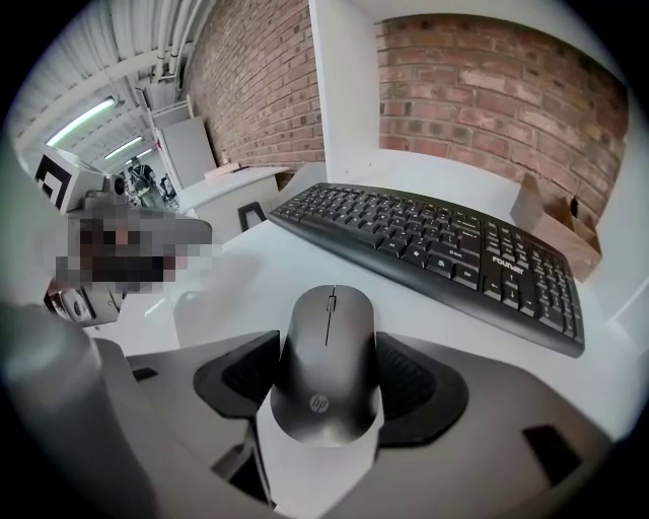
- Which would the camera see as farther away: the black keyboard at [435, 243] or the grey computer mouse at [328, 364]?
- the black keyboard
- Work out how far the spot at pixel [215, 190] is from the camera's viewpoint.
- 66 cm
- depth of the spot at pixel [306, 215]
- 21 cm
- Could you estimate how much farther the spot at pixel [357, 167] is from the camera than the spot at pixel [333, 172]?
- 6 cm
